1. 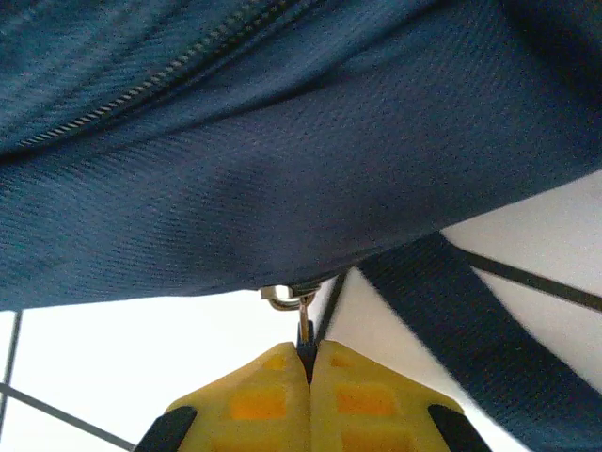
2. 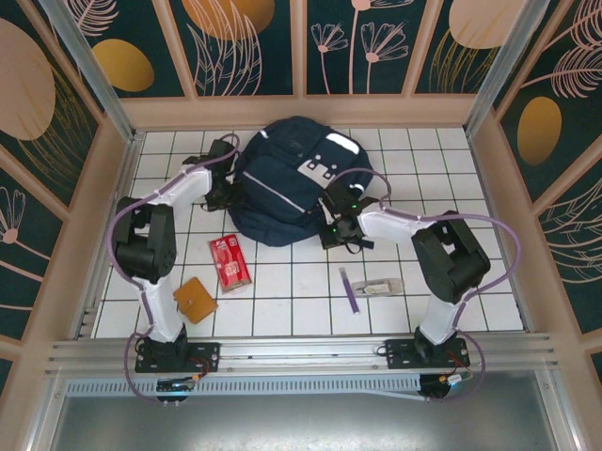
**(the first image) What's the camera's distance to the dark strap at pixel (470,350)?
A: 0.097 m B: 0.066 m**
A: 0.097 m

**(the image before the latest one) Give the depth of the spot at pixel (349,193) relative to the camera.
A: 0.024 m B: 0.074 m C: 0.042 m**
B: 0.074 m

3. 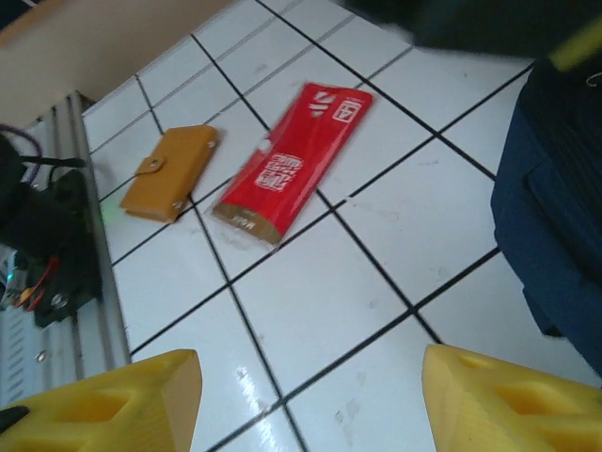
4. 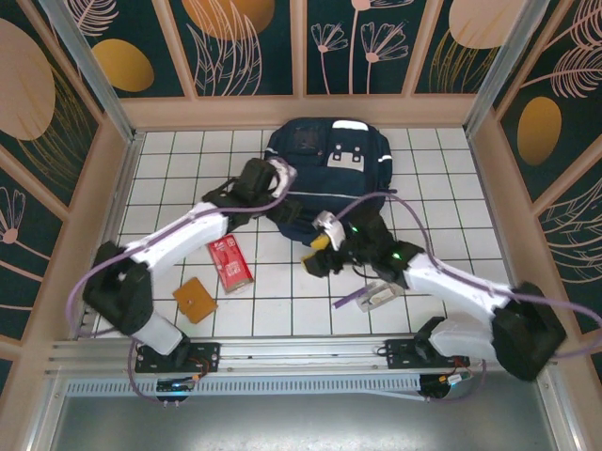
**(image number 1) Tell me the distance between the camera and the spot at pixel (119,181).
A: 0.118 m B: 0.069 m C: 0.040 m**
B: 0.069 m

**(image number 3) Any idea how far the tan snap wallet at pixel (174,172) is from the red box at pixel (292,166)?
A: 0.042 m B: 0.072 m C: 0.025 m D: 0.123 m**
D: 0.123 m

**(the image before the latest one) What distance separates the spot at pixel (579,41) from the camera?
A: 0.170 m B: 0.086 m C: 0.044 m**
B: 0.086 m

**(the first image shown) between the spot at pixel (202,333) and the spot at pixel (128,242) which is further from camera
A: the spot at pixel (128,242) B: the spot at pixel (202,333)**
B: the spot at pixel (202,333)

